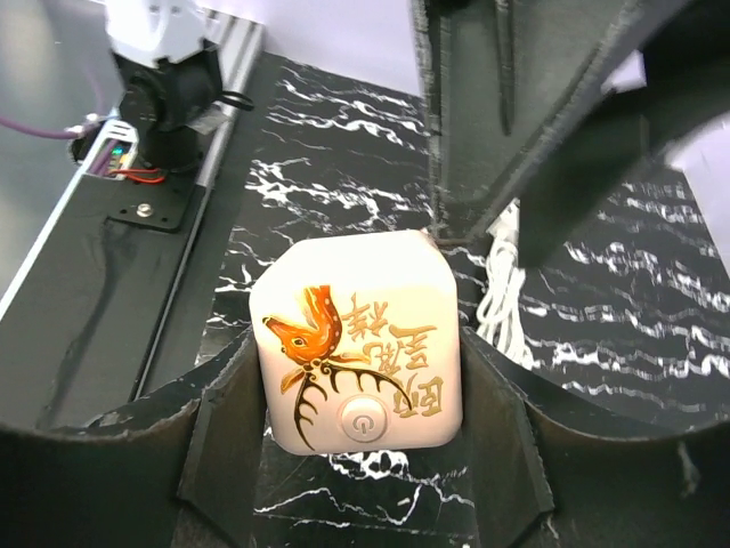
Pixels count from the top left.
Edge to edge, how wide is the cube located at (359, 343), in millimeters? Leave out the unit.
53
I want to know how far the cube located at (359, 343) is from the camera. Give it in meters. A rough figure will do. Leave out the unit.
0.12
